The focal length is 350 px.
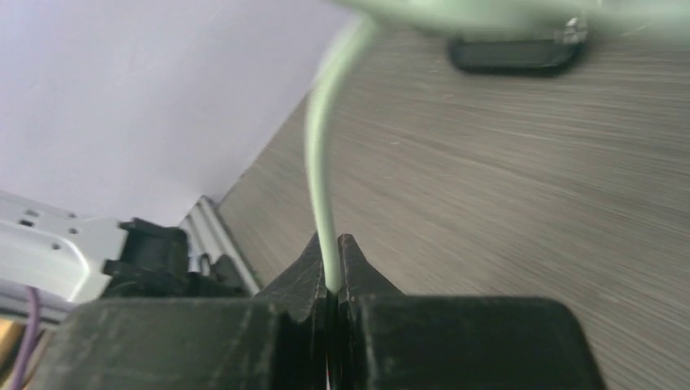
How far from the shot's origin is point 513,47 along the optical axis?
31.1cm

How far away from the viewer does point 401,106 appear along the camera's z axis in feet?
1.351

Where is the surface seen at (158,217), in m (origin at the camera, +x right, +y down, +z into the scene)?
(-0.331, 0.033, 0.635)

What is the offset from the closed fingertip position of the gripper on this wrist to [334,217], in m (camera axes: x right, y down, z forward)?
(-0.004, 0.002, 0.236)

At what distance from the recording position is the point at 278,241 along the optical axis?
1.411 feet

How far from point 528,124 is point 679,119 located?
0.091m

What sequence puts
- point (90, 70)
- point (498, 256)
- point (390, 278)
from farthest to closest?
point (90, 70) → point (390, 278) → point (498, 256)

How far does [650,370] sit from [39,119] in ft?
2.296

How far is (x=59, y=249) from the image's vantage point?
0.271 meters

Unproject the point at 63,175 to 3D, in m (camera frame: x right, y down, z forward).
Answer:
(-0.429, -0.036, 0.539)

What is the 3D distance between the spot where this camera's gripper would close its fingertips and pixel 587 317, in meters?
0.160

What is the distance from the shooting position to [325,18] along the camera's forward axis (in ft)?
2.172

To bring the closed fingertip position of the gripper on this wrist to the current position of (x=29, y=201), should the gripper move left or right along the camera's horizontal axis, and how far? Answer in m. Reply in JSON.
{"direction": "left", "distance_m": 0.242}

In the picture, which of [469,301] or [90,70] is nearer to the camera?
[469,301]

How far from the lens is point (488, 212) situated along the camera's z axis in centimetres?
27.2

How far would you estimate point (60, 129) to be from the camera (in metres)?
0.516

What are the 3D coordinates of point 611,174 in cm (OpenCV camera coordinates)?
(17.8, -1.7, 22.9)

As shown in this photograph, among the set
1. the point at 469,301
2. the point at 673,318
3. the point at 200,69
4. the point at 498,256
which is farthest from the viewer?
the point at 200,69

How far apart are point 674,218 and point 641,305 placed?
54mm

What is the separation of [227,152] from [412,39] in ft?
1.252

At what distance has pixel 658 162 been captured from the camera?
216 mm

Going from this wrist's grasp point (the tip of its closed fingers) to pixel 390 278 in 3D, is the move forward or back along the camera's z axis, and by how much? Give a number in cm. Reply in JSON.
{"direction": "forward", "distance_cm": 14.9}

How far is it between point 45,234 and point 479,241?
32.8 cm

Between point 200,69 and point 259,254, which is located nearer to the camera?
point 259,254

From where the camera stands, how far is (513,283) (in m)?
0.233

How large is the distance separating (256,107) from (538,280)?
0.562 m

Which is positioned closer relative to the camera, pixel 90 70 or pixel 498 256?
pixel 498 256
